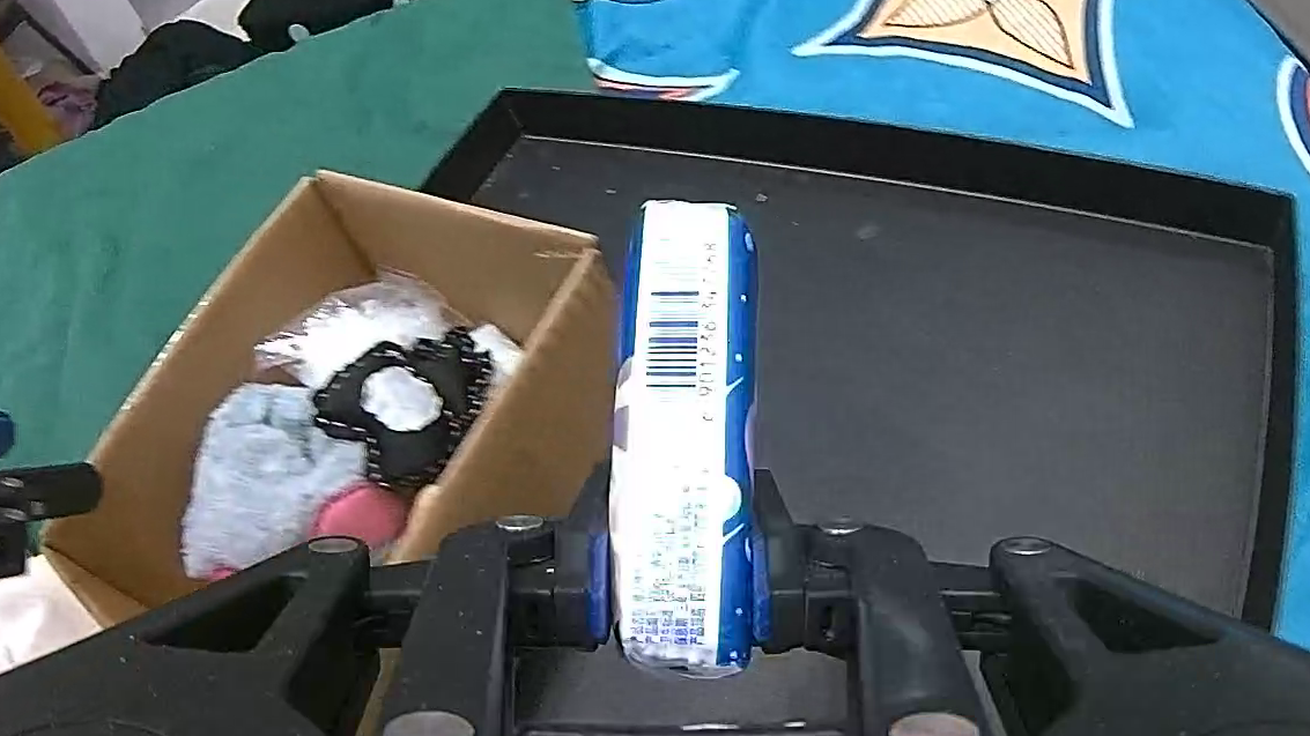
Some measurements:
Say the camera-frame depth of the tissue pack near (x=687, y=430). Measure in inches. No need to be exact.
4

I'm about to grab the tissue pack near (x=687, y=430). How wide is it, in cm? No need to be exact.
2

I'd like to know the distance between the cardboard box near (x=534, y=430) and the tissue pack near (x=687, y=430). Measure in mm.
164

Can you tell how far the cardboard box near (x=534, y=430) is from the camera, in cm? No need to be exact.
26

